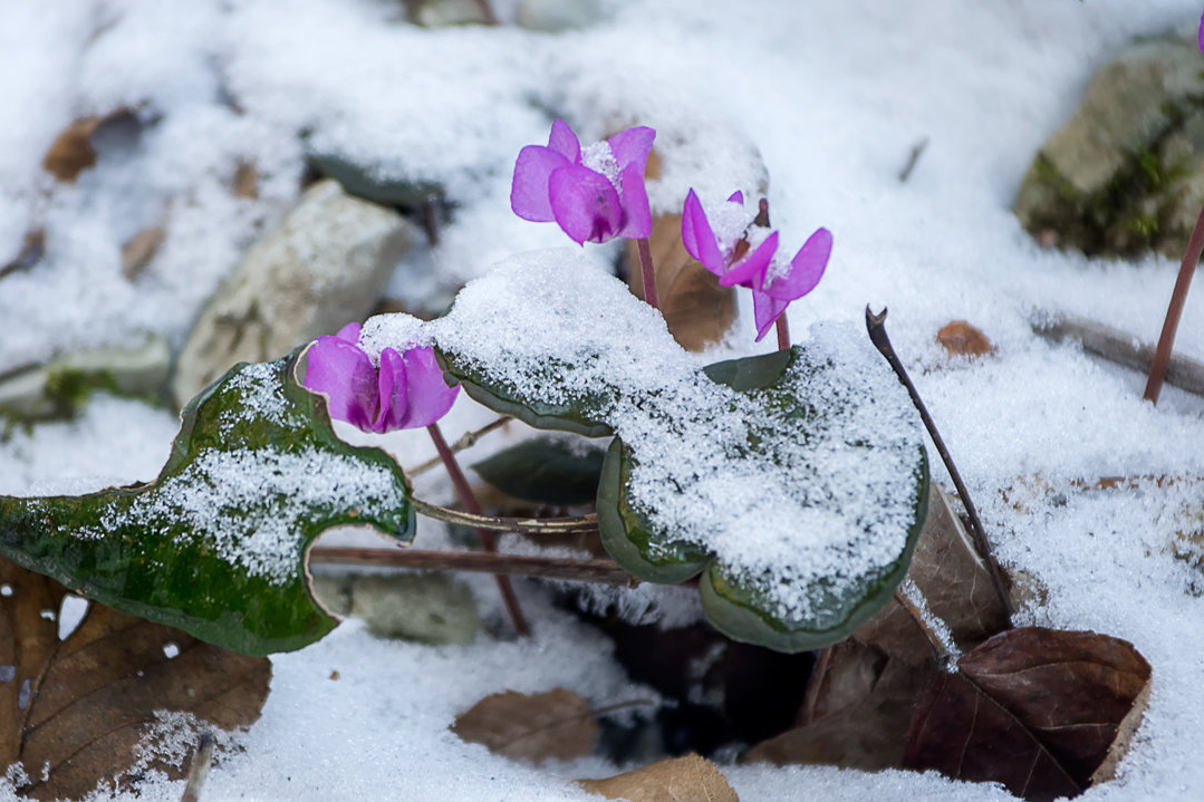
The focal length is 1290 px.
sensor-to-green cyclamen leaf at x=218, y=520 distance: 17.6 cm
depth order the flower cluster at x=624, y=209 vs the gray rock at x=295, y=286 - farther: The gray rock
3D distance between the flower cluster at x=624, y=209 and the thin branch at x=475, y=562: 6.6 cm
